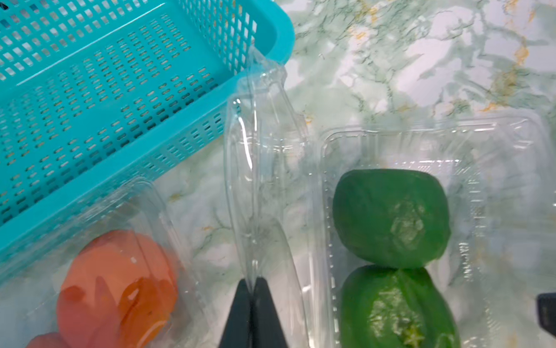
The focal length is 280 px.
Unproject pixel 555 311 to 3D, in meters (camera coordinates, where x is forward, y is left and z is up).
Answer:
(0.170, -0.139, -0.064)

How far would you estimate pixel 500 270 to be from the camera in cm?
24.7

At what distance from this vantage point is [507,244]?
25.3 cm

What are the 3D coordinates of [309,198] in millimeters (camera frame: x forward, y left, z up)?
(259, -27, -18)

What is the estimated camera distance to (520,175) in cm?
26.9

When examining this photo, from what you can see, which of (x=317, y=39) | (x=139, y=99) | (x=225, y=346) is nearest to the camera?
(x=225, y=346)

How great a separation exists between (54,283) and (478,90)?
426 mm

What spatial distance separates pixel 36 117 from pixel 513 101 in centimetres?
49.2

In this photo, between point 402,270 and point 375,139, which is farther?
point 375,139

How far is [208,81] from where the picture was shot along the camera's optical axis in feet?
0.96

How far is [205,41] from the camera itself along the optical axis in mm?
302

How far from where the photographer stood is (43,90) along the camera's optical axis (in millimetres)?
285

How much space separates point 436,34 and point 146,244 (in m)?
0.35

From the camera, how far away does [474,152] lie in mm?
275

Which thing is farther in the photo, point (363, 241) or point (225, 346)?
point (363, 241)

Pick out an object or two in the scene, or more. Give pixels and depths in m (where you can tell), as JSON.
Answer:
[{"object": "teal mesh basket", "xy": [279, 29]}, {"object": "clear clamshell", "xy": [157, 204]}, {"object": "open clamshell", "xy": [526, 160], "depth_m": 0.273}]

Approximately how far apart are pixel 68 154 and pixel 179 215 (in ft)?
0.45

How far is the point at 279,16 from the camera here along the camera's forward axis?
0.602 feet
